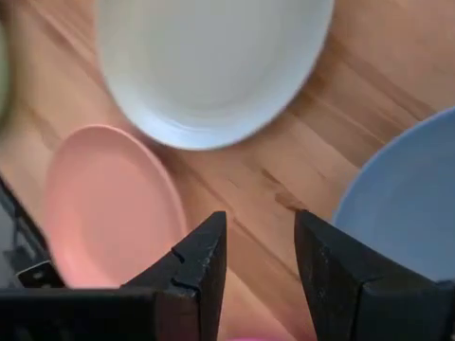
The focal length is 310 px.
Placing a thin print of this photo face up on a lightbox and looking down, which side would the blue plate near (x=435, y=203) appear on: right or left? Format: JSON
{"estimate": "right"}
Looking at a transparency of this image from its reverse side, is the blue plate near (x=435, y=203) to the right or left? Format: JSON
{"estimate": "left"}
